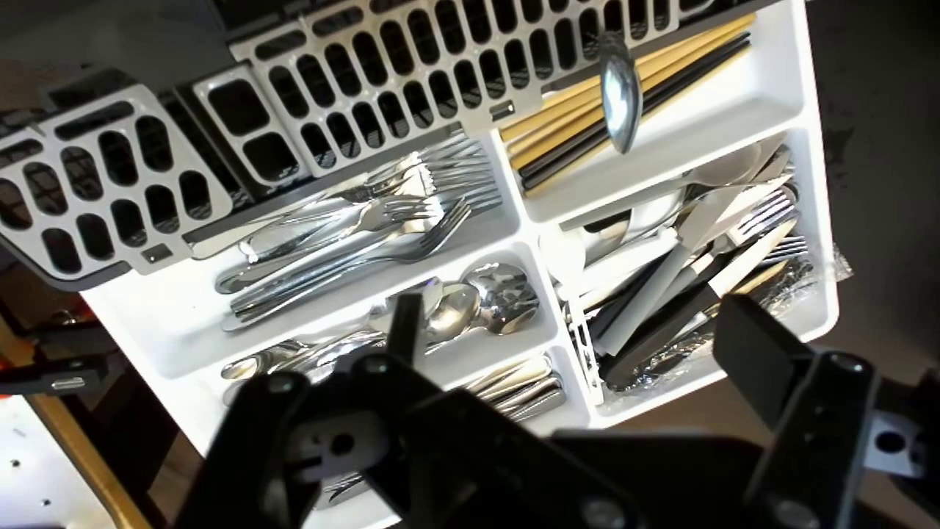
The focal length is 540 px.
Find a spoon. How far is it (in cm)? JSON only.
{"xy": [620, 91], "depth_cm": 22.3}
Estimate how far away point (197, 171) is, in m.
0.240
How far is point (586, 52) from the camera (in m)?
0.257
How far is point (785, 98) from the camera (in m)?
0.391
